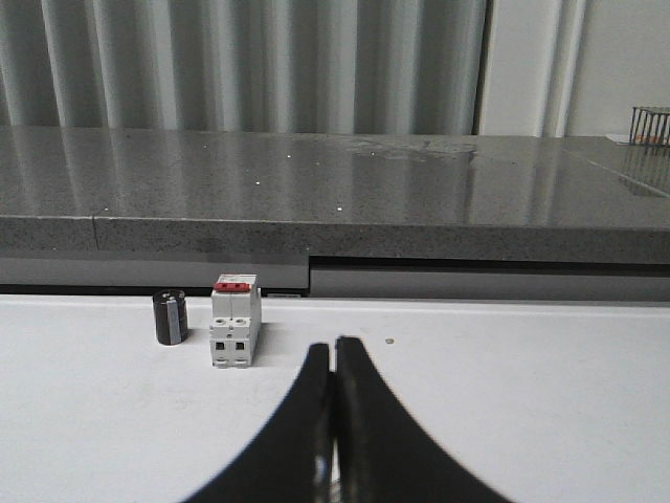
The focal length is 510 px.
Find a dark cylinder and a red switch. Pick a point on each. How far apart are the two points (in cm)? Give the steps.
Dark cylinder: pixel (169, 301), depth ≈ 47.5 cm
Red switch: pixel (220, 287), depth ≈ 44.3 cm
Offset across the image ≈ 5.6 cm
Depth offset = 47.5 − 44.3 = 3.2 cm
Straight-line distance = √(offset across the image² + depth offset²) = √(5.6² + 3.2²) = 6.4 cm
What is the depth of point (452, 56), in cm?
107.3
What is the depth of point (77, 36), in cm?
108.1
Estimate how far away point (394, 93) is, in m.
1.096
